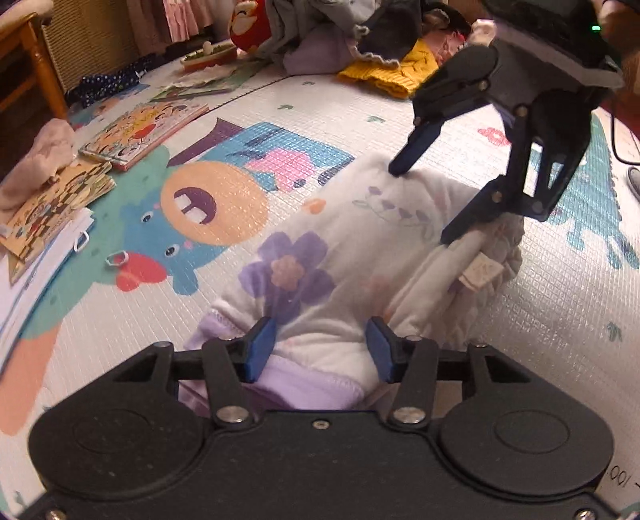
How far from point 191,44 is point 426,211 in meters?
1.194

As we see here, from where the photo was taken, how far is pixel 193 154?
349mm

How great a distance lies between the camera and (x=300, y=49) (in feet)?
1.570

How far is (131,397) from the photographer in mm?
55

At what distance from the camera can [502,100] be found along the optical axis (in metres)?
0.146

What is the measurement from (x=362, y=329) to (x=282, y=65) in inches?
23.15

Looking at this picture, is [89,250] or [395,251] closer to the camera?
[395,251]

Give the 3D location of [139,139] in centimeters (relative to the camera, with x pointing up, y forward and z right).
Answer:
(18.9, 38.4, -29.0)

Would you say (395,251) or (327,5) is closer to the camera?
(395,251)

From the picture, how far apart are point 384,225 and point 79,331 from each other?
27.6 centimetres

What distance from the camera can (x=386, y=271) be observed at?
0.530ft

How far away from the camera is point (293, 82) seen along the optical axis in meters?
0.482

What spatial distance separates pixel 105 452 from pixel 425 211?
0.645 feet

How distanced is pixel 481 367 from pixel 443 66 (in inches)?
8.34

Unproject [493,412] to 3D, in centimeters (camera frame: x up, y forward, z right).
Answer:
(-3.5, 5.3, 3.9)

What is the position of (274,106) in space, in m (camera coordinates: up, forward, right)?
(0.234, 0.415, -0.072)

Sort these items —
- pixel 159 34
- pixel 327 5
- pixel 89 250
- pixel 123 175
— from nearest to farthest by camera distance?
pixel 89 250 < pixel 123 175 < pixel 327 5 < pixel 159 34

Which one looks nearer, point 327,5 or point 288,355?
point 288,355

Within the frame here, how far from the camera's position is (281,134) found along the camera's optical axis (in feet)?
1.170

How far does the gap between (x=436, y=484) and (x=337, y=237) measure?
13.6 centimetres

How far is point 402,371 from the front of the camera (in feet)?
0.301

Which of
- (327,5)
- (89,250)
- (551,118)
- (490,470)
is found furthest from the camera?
(327,5)

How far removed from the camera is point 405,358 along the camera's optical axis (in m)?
0.094
